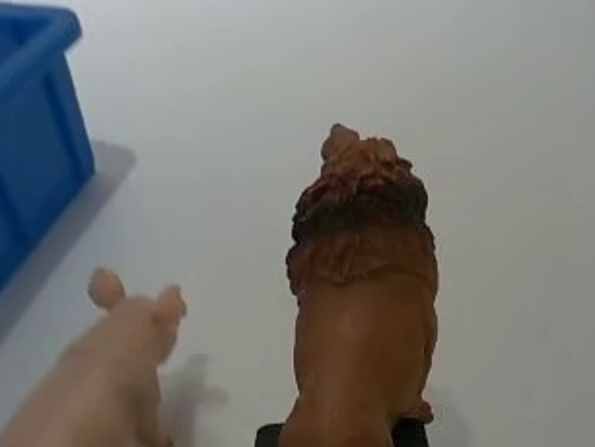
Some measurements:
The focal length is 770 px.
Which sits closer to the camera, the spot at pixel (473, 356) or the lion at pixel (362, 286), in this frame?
lion at pixel (362, 286)

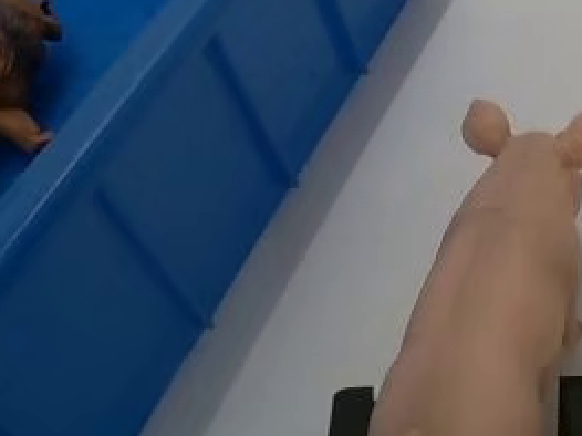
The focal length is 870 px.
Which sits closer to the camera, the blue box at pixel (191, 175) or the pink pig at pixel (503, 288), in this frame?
pink pig

